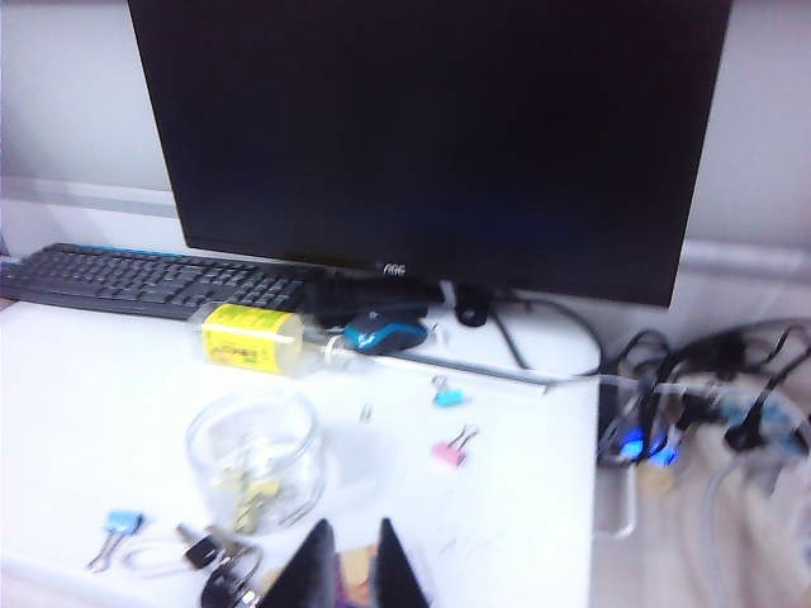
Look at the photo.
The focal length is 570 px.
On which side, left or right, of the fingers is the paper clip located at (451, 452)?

Compared with the jaws, the paper clip located at (451, 452) is off to the right.

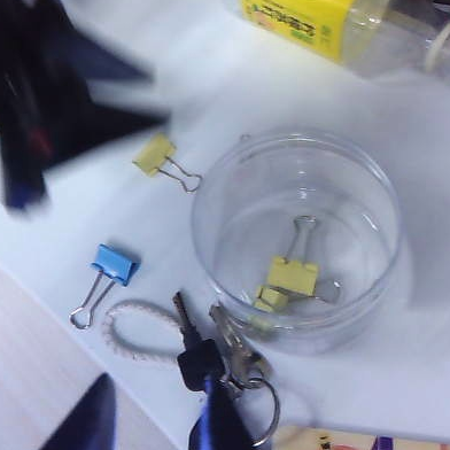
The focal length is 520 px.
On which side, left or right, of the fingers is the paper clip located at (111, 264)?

Compared with the jaws, the paper clip located at (111, 264) is off to the left.

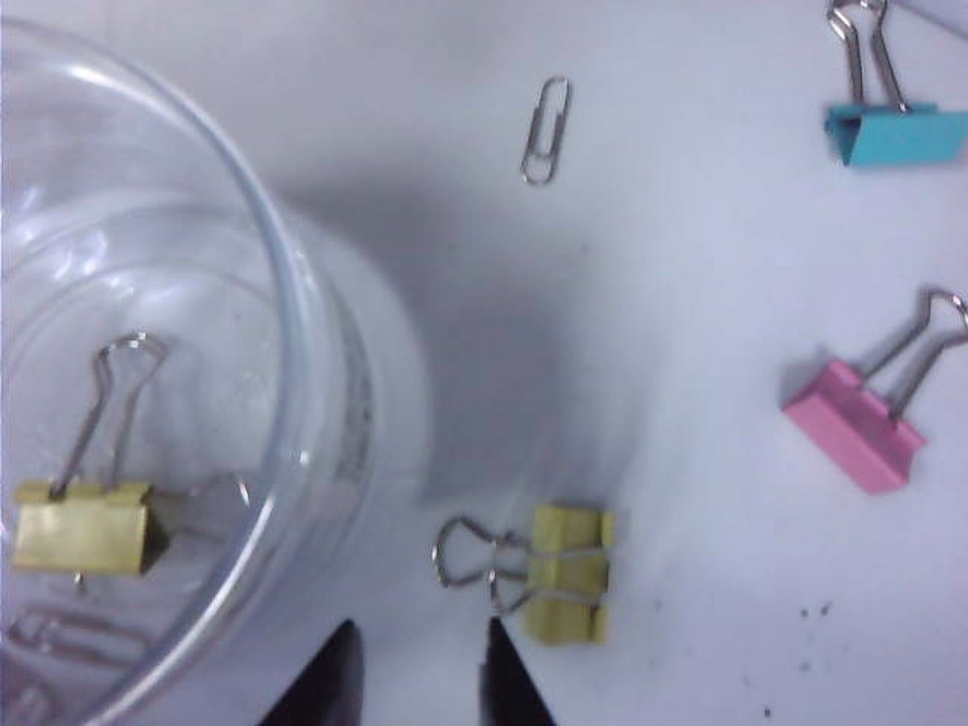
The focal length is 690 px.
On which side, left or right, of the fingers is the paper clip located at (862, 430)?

Compared with the jaws, the paper clip located at (862, 430) is off to the right.

